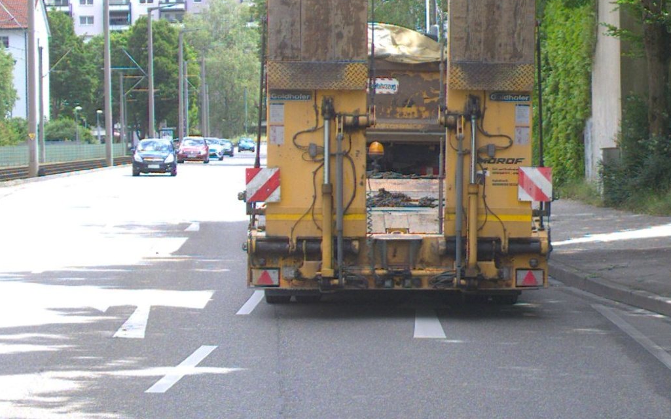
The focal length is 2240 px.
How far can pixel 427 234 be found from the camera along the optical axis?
61.0 ft

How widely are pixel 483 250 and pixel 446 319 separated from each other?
1.17 meters

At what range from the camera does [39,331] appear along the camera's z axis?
1795 cm

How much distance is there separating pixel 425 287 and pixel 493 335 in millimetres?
841

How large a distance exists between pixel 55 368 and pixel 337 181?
3.85 meters

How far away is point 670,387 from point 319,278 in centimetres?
480

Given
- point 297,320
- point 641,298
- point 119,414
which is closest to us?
point 119,414

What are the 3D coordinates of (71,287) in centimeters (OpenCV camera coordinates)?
(-271, 79, 2317)

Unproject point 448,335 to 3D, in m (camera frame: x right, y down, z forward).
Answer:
(0.90, 0.99, 17.80)

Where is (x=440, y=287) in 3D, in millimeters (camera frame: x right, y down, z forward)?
(860, 634, 18426)

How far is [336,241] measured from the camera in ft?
59.9

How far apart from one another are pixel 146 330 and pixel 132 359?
2374mm

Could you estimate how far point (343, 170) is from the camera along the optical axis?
1811 cm

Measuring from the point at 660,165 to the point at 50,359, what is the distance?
2597cm

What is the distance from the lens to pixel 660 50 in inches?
1618

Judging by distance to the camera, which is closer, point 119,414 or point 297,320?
point 119,414

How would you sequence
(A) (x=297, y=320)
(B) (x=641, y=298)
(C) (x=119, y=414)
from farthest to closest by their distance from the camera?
(B) (x=641, y=298)
(A) (x=297, y=320)
(C) (x=119, y=414)

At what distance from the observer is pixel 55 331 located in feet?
59.0

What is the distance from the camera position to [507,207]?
18.2 metres

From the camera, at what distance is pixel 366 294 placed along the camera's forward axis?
60.5 ft

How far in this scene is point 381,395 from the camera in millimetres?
13674
